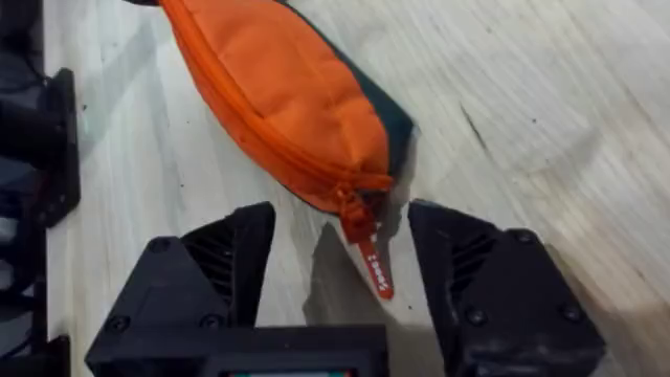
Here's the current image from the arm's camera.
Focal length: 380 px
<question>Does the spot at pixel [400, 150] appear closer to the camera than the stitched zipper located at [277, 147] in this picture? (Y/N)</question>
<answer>N</answer>
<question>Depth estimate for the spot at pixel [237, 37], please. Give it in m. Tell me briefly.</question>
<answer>From where the picture was taken, the spot at pixel [237, 37] is about 0.196m away.</answer>
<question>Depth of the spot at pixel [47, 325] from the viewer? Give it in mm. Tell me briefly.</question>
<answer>Measured from the camera, the spot at pixel [47, 325] is 391mm away.</answer>
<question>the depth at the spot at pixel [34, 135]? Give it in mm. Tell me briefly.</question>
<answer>The spot at pixel [34, 135] appears at a camera distance of 419mm.</answer>
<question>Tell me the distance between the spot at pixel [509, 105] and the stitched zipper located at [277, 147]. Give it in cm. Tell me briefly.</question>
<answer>Straight-line distance, the spot at pixel [509, 105] to the stitched zipper located at [277, 147]: 12.4cm.</answer>
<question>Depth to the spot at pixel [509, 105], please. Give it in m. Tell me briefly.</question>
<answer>The distance from the camera to the spot at pixel [509, 105] is 0.202m.</answer>
